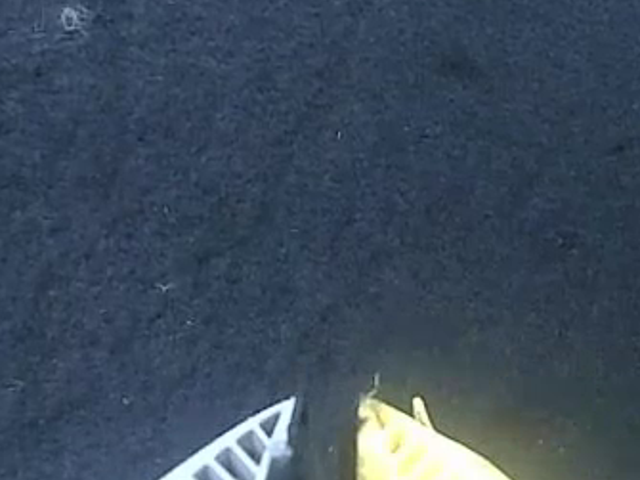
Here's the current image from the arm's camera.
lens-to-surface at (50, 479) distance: 21.7 centimeters
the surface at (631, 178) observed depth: 27.0 centimeters
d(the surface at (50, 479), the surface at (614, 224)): 17.2 centimeters
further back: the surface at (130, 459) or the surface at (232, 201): the surface at (232, 201)
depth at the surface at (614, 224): 25.7 centimeters
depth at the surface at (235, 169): 29.0 centimeters
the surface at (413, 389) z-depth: 22.3 centimeters
